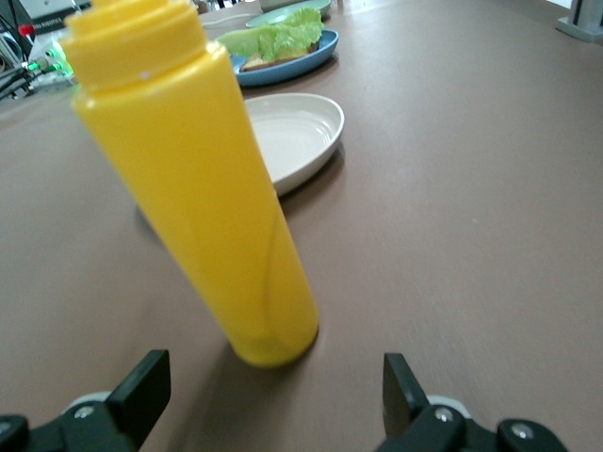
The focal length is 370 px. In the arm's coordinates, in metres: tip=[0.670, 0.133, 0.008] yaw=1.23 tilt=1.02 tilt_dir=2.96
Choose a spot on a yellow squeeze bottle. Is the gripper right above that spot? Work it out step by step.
Yellow squeeze bottle: at (157, 101)
Spot straight below the gripper: (279, 360)
Gap right in the picture ~ 0.003 m
Gap up in the picture ~ 0.003 m
Picture right, in the arm's axes = (cos(yaw), sin(yaw)) = (cos(1.23), sin(1.23)) = (0.334, 0.942)
Picture up, in the arm's axes = (-sin(yaw), cos(yaw)) = (-0.942, 0.334)
Move = gap right * picture right + gap up * picture up = 0.003 * (0.334, 0.942) + 0.003 * (-0.942, 0.334) = (-0.002, 0.004) m
Target = tip + move = (0.670, 0.133) + (-0.002, 0.004) = (0.668, 0.137) m
Distance to move = sqrt((-0.002)**2 + 0.004**2) = 0.004 m
Lined up (within 0.02 m)? 0.004 < 0.02, so yes
